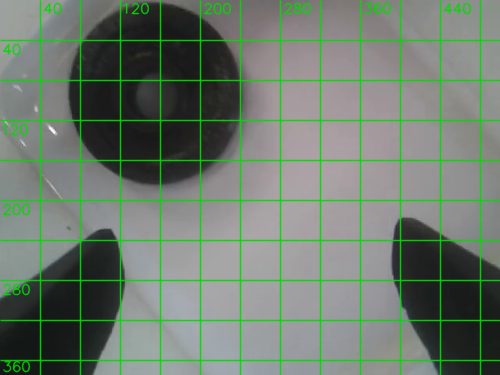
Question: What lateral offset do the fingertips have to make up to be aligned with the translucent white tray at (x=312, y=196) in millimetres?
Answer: right by 35

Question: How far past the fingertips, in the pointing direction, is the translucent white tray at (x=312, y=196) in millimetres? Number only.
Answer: 85

